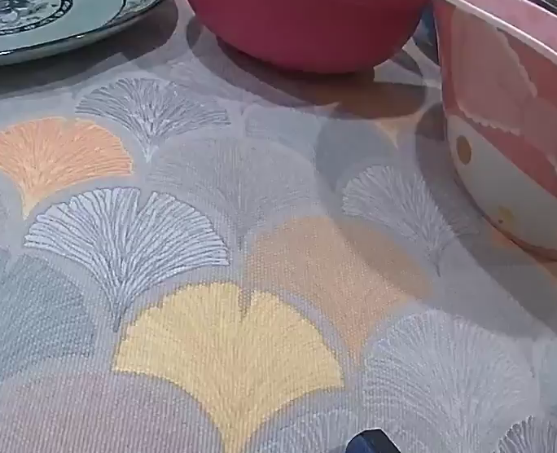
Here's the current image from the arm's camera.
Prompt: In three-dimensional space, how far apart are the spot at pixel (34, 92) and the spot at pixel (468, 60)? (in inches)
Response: 6.3 in.

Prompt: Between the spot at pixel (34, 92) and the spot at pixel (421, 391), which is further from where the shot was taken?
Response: The spot at pixel (34, 92).

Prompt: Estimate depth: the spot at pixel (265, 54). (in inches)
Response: 7.9 in.

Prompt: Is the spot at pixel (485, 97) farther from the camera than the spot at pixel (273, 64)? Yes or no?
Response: No.

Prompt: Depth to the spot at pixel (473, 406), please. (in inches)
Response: 5.0 in.

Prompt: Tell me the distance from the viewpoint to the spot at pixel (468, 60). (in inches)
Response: 5.8 in.

